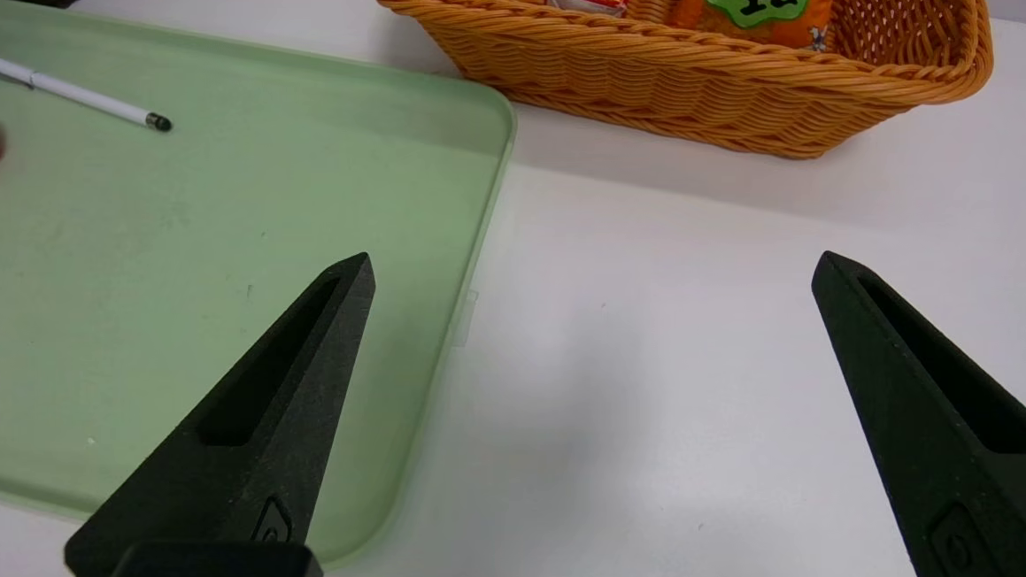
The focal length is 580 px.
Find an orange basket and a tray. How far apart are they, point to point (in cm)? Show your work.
Orange basket: pixel (679, 88), depth ~ 29.1 cm
Tray: pixel (192, 284), depth ~ 28.7 cm
Difference in the image plane ~ 26.5 cm
Depth difference = 29.1 - 28.7 = 0.4 cm
Total distance = sqrt(difference in the image plane**2 + depth difference**2) = sqrt(26.5**2 + 0.4**2) = 26.5 cm
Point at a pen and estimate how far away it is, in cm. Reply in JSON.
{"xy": [67, 90], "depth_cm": 33.6}
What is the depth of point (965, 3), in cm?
26.7
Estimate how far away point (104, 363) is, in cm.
26.7
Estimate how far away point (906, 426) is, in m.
0.09
